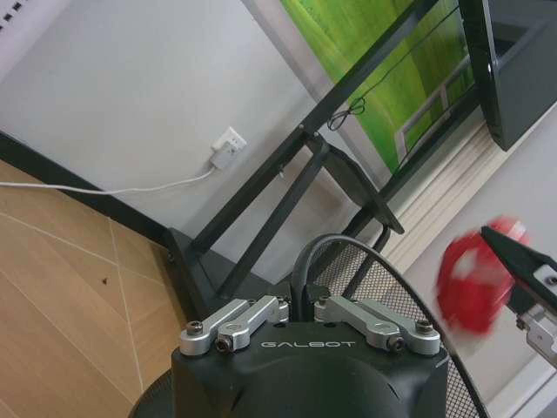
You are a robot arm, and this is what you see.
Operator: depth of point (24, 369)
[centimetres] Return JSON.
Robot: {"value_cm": 44.3}
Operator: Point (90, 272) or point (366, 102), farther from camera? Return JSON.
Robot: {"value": "point (366, 102)"}
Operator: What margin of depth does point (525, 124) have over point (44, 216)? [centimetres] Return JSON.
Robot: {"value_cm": 62.4}
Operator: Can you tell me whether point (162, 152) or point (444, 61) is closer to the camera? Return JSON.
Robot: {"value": "point (162, 152)"}
